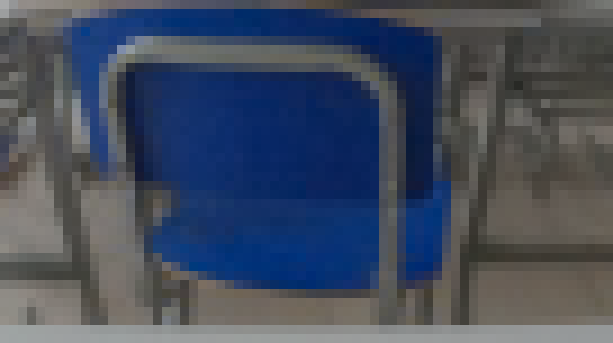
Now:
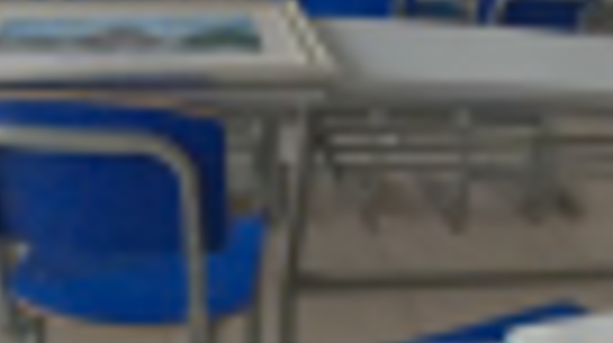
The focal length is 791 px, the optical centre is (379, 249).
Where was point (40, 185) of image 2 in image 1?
[197, 115]
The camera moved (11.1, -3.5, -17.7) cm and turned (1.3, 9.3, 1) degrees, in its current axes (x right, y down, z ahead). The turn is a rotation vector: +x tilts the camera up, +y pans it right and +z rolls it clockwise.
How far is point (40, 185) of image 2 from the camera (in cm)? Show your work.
In image 1: (197, 115)
Lens distortion: too large to triangulate
Estimated depth ~ 91.0 cm
